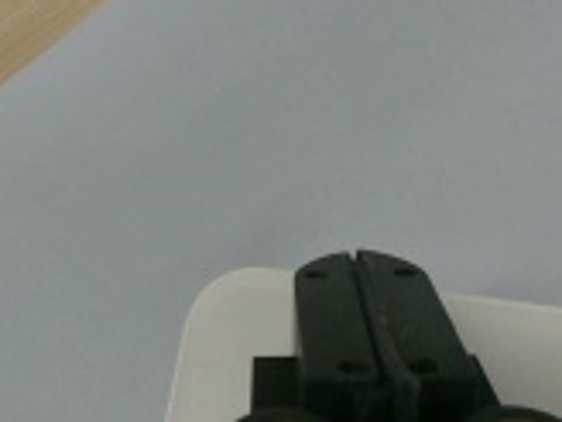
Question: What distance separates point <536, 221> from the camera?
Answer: approximately 5.3 in

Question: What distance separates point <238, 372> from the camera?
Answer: approximately 4.5 in

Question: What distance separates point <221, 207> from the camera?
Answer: approximately 6.2 in

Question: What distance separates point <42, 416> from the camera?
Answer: approximately 6.2 in

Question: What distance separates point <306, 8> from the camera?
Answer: approximately 6.5 in

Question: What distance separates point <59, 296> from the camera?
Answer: approximately 6.5 in

